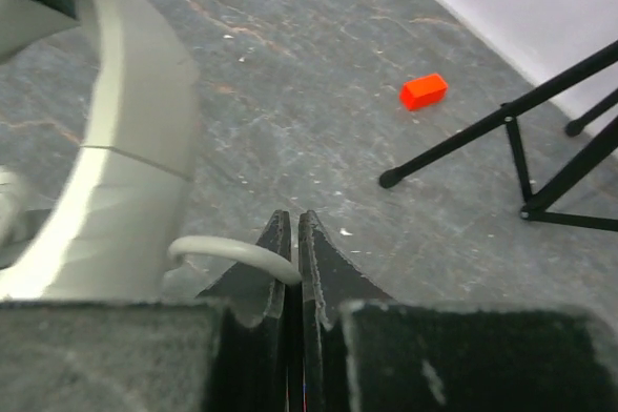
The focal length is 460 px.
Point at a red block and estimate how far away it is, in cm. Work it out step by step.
Location: (421, 93)
Endpoints: (400, 100), (445, 83)
Size in pixels = √((445 - 400)² + (100 - 83)²) = 48 px
Real size ≈ 5.9 cm
Depth = focal length × real size / size in pixels = 460 × 5.9 / 48 = 56.5 cm
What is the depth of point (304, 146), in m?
0.519
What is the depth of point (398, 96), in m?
0.574
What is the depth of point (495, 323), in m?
0.033
